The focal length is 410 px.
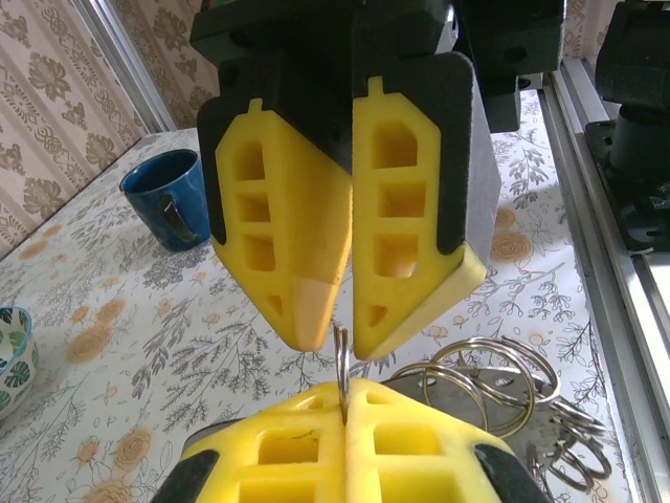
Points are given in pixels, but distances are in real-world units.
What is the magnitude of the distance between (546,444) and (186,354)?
277 mm

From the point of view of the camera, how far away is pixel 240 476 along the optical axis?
5.9cm

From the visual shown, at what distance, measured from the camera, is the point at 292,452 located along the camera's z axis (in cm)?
7.4

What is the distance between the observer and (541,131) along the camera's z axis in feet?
1.550

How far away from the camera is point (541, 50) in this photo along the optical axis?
10.1 centimetres

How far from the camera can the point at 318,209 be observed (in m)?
0.116

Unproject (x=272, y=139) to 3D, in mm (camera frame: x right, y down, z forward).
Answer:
(-16, -27, 100)

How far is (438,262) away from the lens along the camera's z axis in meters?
0.086

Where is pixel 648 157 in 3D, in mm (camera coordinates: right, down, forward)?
(258, -79, 336)

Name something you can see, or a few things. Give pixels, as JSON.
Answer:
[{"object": "keyring", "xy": [342, 362]}]

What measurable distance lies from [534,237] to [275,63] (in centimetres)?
31.4

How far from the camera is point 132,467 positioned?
28.3cm

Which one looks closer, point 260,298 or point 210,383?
point 260,298

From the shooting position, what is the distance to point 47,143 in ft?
2.104

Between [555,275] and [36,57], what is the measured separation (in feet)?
2.550

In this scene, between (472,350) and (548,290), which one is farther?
(548,290)

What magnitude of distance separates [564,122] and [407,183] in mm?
490
